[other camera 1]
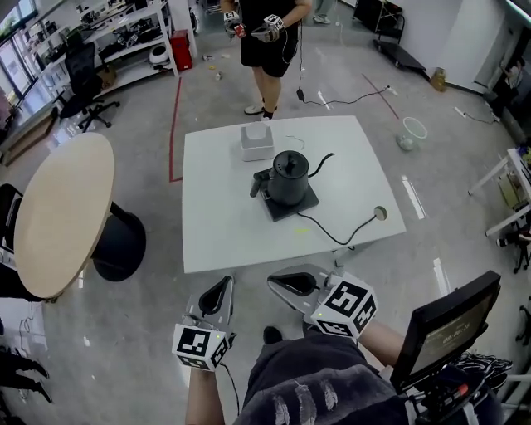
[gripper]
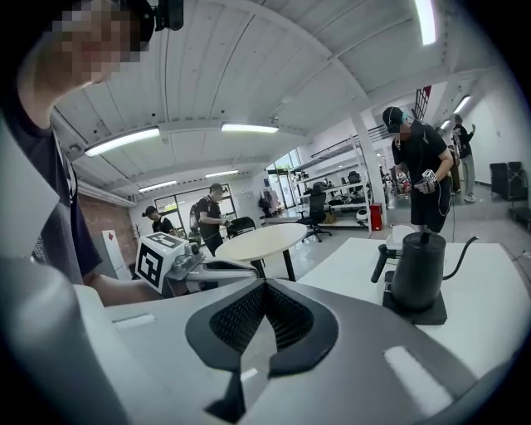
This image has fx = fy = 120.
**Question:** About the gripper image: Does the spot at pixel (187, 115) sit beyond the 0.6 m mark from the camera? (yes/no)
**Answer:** yes

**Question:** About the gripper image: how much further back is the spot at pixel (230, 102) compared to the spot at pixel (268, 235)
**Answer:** 0.33 m

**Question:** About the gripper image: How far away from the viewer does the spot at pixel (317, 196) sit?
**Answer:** 2.78 m

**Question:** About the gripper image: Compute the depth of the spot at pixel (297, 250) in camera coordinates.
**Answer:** 2.43 m

